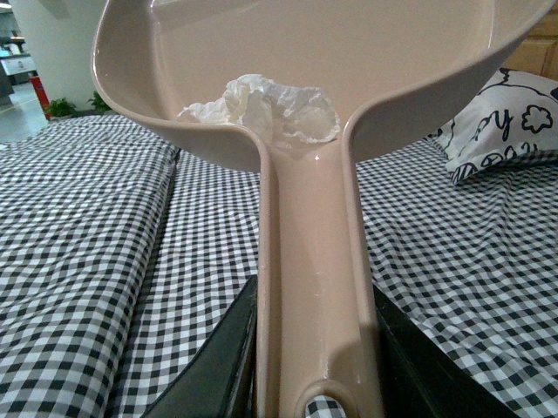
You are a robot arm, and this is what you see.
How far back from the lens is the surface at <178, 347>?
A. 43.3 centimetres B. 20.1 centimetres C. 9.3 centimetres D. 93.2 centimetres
A
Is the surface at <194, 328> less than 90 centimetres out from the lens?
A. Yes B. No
A
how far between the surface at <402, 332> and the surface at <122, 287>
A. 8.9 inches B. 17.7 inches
B
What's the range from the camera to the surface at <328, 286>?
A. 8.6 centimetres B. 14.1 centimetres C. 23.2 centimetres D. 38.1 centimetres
A
